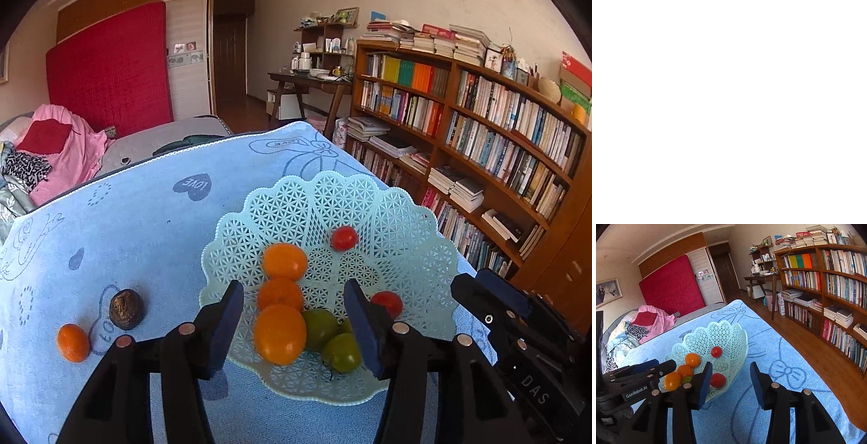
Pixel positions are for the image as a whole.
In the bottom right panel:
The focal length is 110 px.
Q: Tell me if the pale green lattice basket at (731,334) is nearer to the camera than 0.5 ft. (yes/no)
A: No
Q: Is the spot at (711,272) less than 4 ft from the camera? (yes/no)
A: No
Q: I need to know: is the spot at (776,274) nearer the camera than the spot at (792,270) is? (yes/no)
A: No
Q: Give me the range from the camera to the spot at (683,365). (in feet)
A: 0.7 ft
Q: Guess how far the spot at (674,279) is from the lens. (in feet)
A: 8.3 ft
